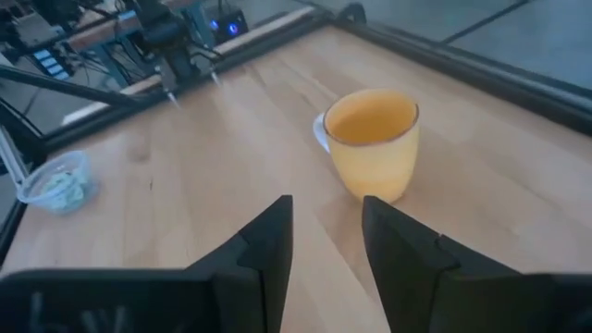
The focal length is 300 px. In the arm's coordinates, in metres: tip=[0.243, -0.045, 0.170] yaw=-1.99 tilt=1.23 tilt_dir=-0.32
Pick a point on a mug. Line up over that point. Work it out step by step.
Mug: at (366, 129)
Going straight down, the gripper lands: below the picture
Offset right in the picture ≈ 0.034 m
Offset up in the picture ≈ 0.196 m
Picture right, in the arm's axes = (cos(yaw), sin(yaw)) = (cos(-1.99), sin(-1.99)) = (-0.407, -0.913)
Picture up, in the arm's axes = (-sin(yaw), cos(yaw)) = (0.913, -0.407)
Move = offset right × picture right + offset up × picture up = 0.034 × (-0.407, -0.913) + 0.196 × (0.913, -0.407) = (0.165, -0.111) m
New position = tip + move = (0.243, -0.045) + (0.165, -0.111) = (0.408, -0.156) m
Distance to move = √(0.165² + (-0.111)²) = 0.199 m
Already lined up (within 0.02 m)? 0.199 ≥ 0.02, so no
